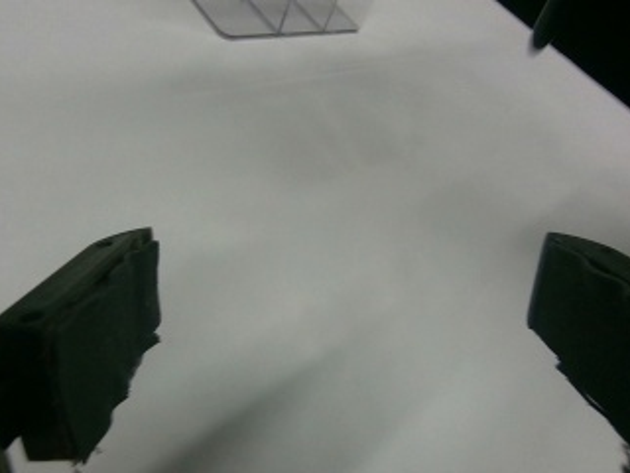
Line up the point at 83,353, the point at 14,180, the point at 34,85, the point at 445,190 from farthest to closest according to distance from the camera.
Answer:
the point at 445,190, the point at 34,85, the point at 14,180, the point at 83,353

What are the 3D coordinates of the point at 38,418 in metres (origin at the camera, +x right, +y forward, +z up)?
(-0.040, 0.060, -0.026)

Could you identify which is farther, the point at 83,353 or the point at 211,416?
the point at 211,416

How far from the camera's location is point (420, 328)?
0.193m

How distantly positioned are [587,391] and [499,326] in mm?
141

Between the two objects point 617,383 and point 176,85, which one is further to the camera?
point 176,85

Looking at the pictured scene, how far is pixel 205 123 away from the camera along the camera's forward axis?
21.8 cm

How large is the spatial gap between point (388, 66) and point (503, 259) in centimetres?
17.0

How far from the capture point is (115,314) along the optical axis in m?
0.073

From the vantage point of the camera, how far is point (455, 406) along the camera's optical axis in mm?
177

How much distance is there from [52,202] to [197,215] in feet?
0.183

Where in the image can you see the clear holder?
[282, 16]

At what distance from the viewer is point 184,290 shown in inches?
6.38

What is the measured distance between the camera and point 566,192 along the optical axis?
313mm

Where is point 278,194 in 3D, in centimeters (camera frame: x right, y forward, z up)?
(-1.8, 20.8, 2.1)

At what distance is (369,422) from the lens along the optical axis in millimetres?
159

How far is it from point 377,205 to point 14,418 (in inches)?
7.49

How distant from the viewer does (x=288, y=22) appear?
29.7 cm
